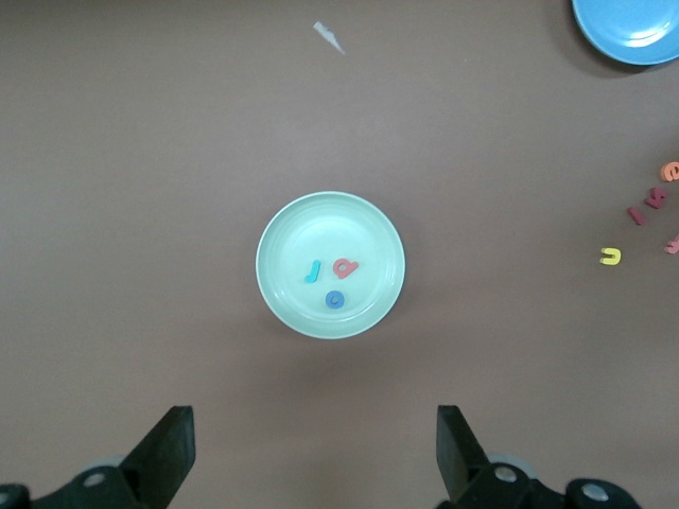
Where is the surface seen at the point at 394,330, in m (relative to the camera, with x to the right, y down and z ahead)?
(0.073, 0.101, 0.583)

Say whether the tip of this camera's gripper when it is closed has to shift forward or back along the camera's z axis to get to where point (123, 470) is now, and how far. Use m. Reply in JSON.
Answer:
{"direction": "back", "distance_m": 0.051}

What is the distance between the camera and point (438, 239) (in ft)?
1.869

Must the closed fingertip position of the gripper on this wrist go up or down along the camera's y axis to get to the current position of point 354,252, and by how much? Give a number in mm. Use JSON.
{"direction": "up", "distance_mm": 71}

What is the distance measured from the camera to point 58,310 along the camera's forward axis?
0.574 meters

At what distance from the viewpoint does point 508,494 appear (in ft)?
0.316

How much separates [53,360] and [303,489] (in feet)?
1.339

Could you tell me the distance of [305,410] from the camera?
595mm

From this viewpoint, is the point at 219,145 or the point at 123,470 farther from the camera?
the point at 219,145

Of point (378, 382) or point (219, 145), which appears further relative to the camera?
point (378, 382)

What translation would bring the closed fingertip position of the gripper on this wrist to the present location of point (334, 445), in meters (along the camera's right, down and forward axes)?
(-0.002, 0.212, 0.438)

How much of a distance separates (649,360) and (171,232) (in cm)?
70.8

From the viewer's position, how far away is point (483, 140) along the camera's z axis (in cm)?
55.6

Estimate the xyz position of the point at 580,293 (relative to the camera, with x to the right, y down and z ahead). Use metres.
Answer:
(0.339, 0.048, 0.581)

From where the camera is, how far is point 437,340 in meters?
0.586

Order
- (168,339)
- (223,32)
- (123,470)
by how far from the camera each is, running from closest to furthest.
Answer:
(123,470) → (223,32) → (168,339)

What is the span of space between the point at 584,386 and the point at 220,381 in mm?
529

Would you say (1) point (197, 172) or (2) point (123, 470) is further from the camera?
(1) point (197, 172)

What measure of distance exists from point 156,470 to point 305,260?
0.449 metres

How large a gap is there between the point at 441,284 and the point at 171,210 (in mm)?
387

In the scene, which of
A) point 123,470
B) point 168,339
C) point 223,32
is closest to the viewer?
point 123,470

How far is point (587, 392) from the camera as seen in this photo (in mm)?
597

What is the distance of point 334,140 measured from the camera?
553mm

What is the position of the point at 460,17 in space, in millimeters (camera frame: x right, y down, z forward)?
(156, -319, 538)

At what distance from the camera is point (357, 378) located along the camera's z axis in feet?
1.937

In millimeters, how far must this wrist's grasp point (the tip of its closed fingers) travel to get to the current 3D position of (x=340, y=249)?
407

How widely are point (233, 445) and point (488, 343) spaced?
1.310 ft
